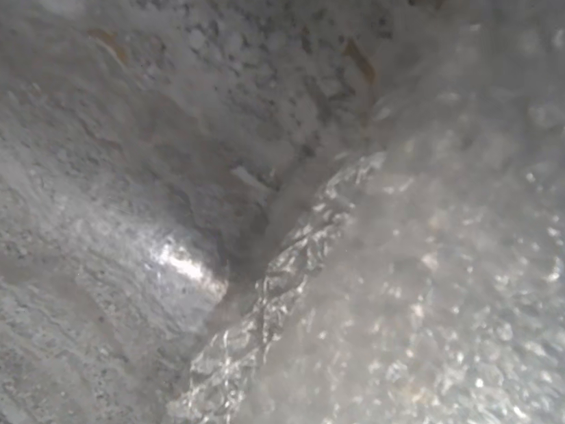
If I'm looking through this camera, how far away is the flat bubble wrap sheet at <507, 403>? about 114 mm
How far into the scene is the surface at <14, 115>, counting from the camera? about 103 mm
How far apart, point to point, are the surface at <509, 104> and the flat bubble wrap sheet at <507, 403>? about 65 mm
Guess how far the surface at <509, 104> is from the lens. about 95 mm
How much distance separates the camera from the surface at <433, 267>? about 106 mm
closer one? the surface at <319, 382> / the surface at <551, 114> the surface at <551, 114>
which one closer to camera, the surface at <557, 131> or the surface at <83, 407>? the surface at <557, 131>
